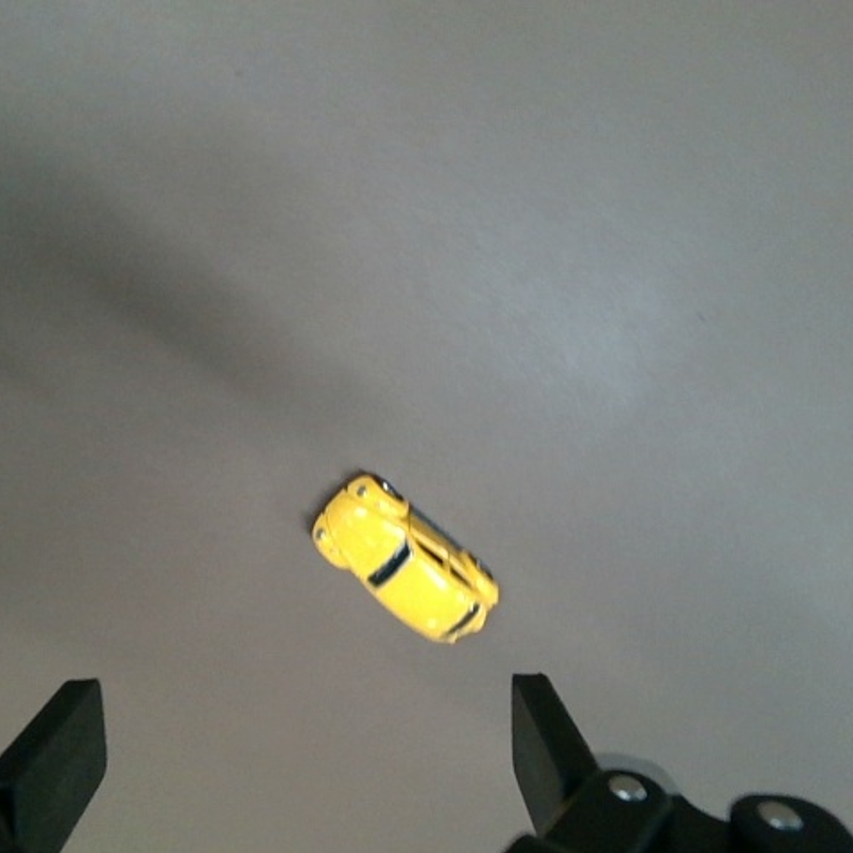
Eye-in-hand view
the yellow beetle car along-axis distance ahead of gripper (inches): 6.9
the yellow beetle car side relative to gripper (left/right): right
